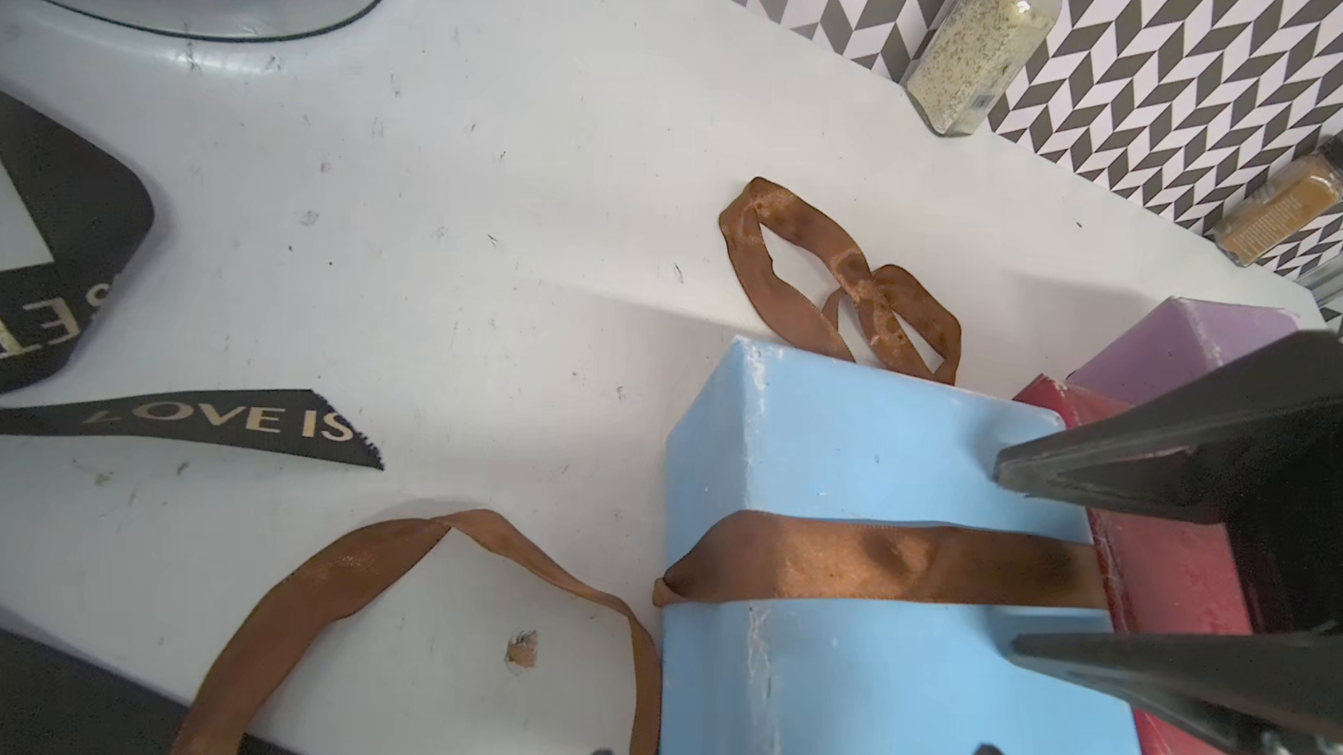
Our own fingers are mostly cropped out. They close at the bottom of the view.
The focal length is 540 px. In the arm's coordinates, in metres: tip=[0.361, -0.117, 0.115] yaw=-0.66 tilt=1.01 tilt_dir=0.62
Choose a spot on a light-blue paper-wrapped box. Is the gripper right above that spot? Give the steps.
Light-blue paper-wrapped box: pixel (835, 707)
Spot straight below the gripper: (624, 746)
Gap right in the picture ≈ 0.032 m
Gap up in the picture ≈ 0.008 m
Picture right, in the arm's axes = (cos(yaw), sin(yaw)) = (cos(-0.66), sin(-0.66)) = (0.790, -0.613)
Picture up, in the arm's axes = (-sin(yaw), cos(yaw)) = (0.613, 0.790)
Move = gap right * picture right + gap up * picture up = 0.032 * (0.790, -0.613) + 0.008 * (0.613, 0.790) = (0.030, -0.013) m
Goal = tip + move = (0.361, -0.117) + (0.030, -0.013) = (0.391, -0.130) m
Distance to move = sqrt(0.030^2 + (-0.013)^2) = 0.033 m
Lined up (within 0.02 m)? 0.033 >= 0.02, so no
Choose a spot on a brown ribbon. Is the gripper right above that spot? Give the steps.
Brown ribbon: pixel (888, 291)
Spot straight below the gripper: (624, 746)
Gap right in the picture ≈ 0.127 m
Gap up in the picture ≈ 0.219 m
Picture right, in the arm's axes = (cos(yaw), sin(yaw)) = (cos(-0.66), sin(-0.66)) = (0.790, -0.613)
Picture up, in the arm's axes = (-sin(yaw), cos(yaw)) = (0.613, 0.790)
Move = gap right * picture right + gap up * picture up = 0.127 * (0.790, -0.613) + 0.219 * (0.613, 0.790) = (0.235, 0.095) m
Goal = tip + move = (0.361, -0.117) + (0.235, 0.095) = (0.596, -0.022) m
Distance to move = sqrt(0.235^2 + 0.095^2) = 0.253 m
Lined up (within 0.02 m)? 0.253 >= 0.02, so no
